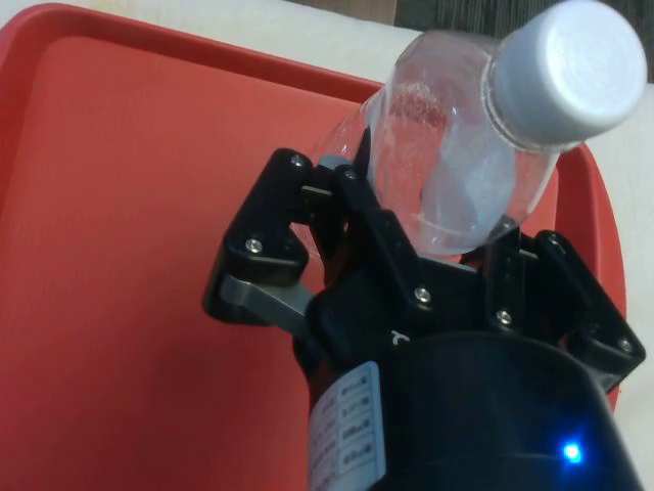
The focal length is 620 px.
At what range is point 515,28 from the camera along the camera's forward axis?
134.3 cm

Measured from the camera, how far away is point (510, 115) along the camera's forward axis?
0.515ft

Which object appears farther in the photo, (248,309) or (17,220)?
(17,220)

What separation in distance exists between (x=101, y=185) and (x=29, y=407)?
0.121 m

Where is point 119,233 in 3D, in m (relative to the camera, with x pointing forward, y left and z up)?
(0.339, 0.114, 0.013)

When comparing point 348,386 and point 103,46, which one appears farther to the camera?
point 103,46

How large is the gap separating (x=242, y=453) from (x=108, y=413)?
0.241 feet

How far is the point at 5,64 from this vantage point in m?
0.321

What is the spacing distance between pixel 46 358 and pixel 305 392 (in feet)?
0.450

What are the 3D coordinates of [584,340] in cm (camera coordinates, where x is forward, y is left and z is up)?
(15.9, -6.5, -2.1)

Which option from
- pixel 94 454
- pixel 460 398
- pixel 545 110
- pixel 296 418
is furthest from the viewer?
pixel 296 418

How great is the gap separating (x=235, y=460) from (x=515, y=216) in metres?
0.221

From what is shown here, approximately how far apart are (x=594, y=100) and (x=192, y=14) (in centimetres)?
28.2

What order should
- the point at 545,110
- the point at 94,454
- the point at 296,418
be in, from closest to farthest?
1. the point at 545,110
2. the point at 94,454
3. the point at 296,418

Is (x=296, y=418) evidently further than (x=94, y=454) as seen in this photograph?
Yes

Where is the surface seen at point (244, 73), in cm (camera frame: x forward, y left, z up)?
(36.8, 4.9, 10.8)

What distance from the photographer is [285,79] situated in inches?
14.63

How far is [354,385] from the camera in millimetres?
133

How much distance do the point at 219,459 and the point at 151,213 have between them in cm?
13.9

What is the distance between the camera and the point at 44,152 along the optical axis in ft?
1.100

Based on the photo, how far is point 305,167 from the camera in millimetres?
197

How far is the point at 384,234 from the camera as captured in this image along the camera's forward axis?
6.43 inches

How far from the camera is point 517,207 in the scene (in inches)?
7.25
